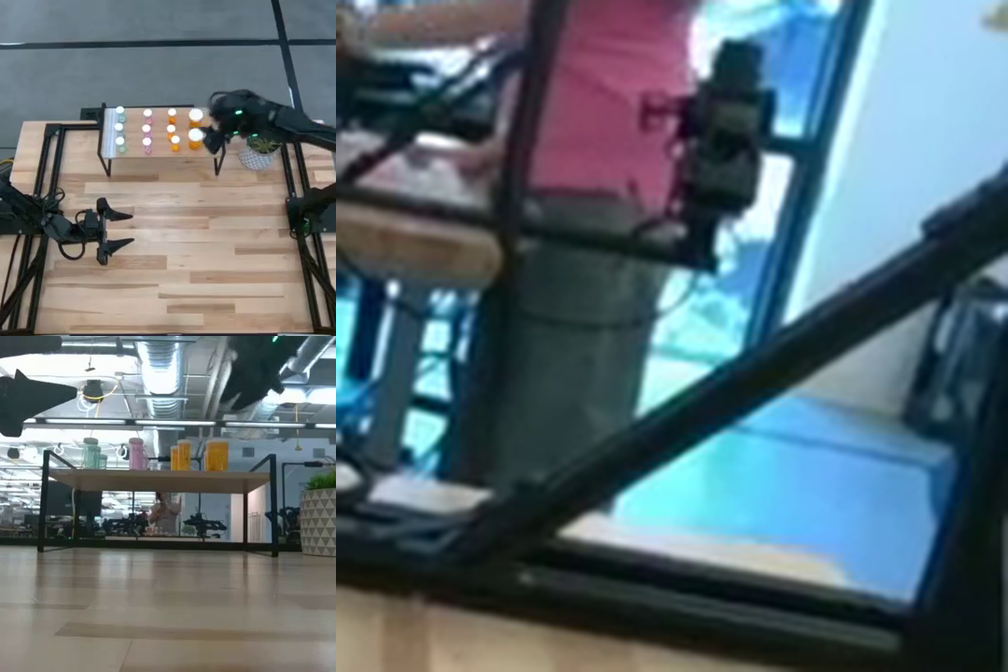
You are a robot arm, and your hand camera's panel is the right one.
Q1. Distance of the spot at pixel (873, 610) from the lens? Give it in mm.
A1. Close to 737 millimeters.

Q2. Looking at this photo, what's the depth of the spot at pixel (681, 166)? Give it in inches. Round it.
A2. Roughly 80 inches from the viewpoint.

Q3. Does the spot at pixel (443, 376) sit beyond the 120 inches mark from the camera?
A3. nope

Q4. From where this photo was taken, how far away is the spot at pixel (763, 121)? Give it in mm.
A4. That's 2012 millimeters.

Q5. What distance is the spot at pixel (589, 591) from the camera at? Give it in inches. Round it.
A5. Around 27 inches.

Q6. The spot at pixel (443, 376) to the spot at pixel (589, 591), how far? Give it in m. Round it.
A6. I get 1.54 meters.

